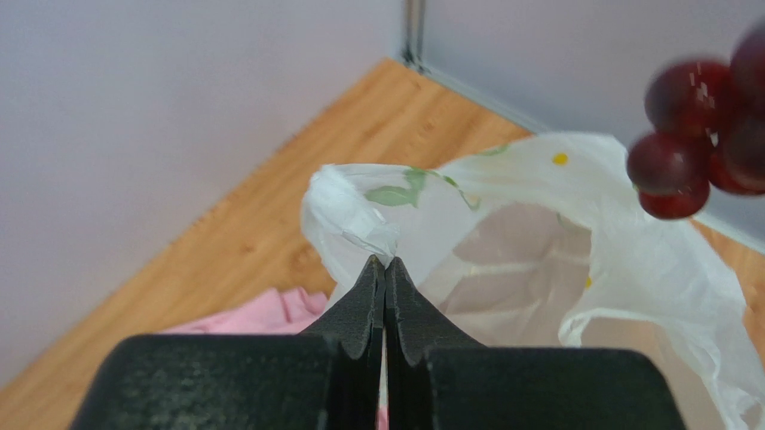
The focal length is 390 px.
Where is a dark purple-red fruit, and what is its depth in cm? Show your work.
Location: (667, 160)
Opposite edges: (665, 194), (672, 136)
Apparent size = √((672 - 665)² + (194 - 136)²) = 58 px
True size ≈ 1.5 cm
Distance from the camera = focal length · true size / apparent size = 390 · 1.5 / 58 = 10.1 cm
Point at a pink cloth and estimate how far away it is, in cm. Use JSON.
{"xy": [280, 312], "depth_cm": 43.4}
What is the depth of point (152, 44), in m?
0.346
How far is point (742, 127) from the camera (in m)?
0.088
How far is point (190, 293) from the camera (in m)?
0.466
